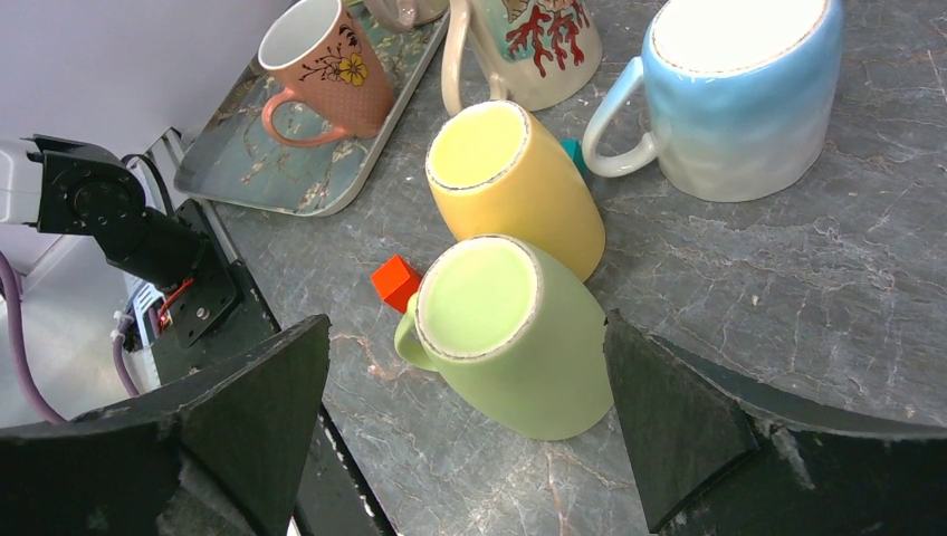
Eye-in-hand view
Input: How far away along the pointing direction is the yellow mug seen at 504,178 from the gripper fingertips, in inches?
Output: 3.5 in.
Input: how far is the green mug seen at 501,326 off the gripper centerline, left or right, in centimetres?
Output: Right 1.3 cm.
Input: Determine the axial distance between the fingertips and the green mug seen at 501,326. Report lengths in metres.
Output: 0.017 m.
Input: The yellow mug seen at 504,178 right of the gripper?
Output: Yes.
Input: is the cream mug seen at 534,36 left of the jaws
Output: No.
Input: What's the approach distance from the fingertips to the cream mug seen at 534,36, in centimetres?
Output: 24.3 cm.
